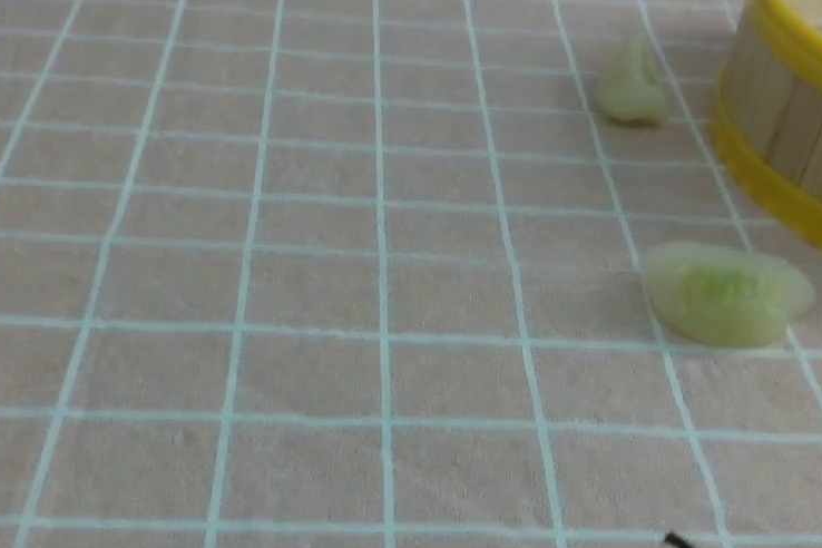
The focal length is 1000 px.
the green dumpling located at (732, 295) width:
0.06m
